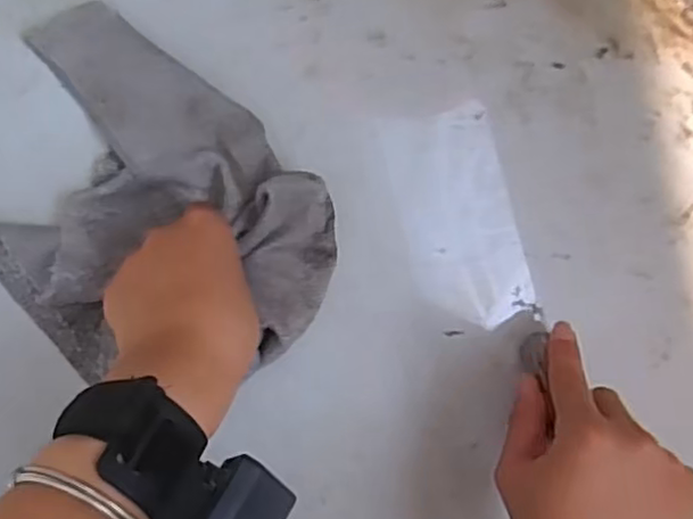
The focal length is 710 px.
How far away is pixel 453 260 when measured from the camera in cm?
40.1

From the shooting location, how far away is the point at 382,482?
0.403 m

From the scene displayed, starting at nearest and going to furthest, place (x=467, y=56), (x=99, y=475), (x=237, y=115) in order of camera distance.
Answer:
1. (x=99, y=475)
2. (x=237, y=115)
3. (x=467, y=56)

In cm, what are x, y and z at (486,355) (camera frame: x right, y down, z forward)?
(7.1, 5.3, 40.9)

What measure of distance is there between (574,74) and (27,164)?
0.288 metres

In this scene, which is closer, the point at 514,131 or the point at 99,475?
the point at 99,475

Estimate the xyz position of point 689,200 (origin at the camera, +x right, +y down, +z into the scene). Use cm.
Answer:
(17.3, -2.9, 42.2)

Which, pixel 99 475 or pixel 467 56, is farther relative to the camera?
pixel 467 56

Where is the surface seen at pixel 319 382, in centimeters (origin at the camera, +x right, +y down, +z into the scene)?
(-1.8, 6.9, 39.4)

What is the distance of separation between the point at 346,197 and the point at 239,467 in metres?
0.170

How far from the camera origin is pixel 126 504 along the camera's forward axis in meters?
0.222

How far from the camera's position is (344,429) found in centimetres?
39.7

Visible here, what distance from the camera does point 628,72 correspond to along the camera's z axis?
1.343 ft

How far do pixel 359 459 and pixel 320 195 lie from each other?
151mm

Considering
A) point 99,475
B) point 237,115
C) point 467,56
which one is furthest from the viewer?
point 467,56

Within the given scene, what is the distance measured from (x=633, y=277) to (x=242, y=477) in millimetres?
251

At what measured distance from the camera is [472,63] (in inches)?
15.40

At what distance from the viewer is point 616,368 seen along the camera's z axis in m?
0.416

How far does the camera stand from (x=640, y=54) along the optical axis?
1.343ft

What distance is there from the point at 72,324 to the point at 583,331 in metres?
0.274

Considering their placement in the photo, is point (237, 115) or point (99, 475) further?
point (237, 115)

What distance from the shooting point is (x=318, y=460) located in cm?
39.3

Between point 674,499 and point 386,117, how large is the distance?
21.9 centimetres
